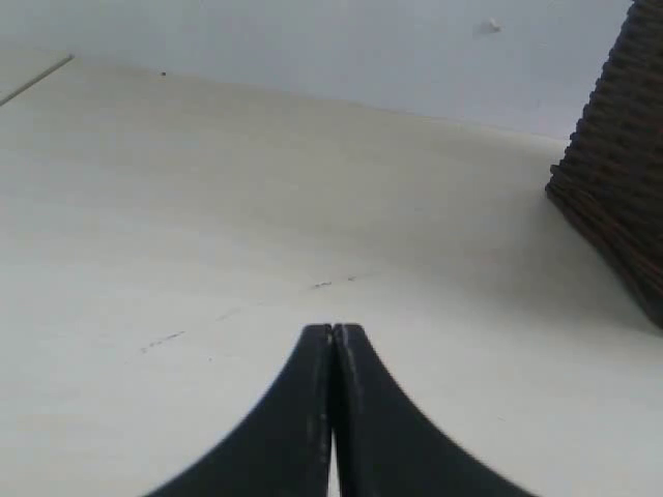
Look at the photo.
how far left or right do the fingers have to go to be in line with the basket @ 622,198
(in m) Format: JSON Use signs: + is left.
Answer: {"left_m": -0.263}
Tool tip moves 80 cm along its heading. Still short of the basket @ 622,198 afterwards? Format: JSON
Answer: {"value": false}
